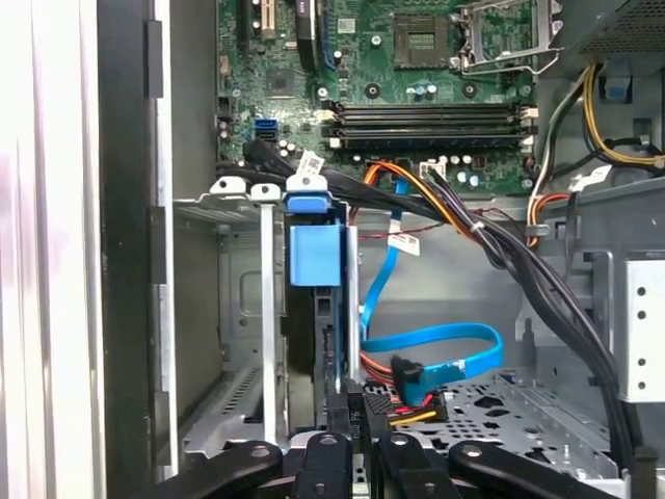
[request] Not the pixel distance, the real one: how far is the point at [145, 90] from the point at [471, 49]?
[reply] 250 mm or so.
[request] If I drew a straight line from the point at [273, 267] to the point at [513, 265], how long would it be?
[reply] Straight line: 154 mm.
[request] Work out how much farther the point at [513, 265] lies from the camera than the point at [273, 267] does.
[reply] Roughly 69 mm.
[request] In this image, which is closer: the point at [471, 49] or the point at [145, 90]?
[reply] The point at [145, 90] is closer.
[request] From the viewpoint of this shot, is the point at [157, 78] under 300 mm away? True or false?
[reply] True
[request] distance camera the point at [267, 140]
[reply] That's 312 mm.
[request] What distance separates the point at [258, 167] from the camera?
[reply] Maybe 279 mm.
